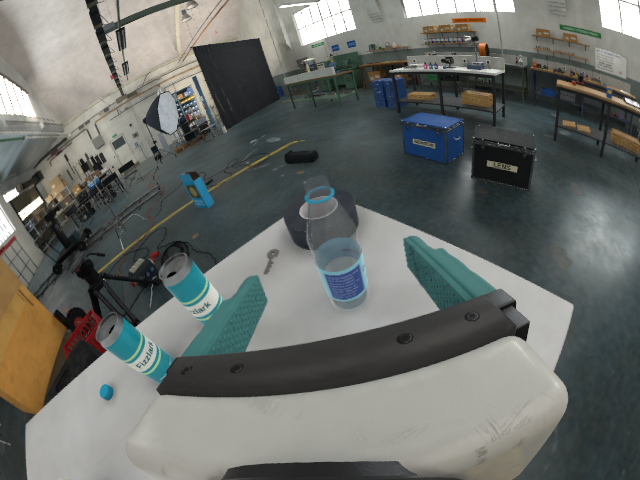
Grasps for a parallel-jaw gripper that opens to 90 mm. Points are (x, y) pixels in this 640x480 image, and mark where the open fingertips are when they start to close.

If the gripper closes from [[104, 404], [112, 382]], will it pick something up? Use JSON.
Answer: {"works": true}

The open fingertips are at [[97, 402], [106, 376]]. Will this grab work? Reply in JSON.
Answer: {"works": false, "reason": "misses"}

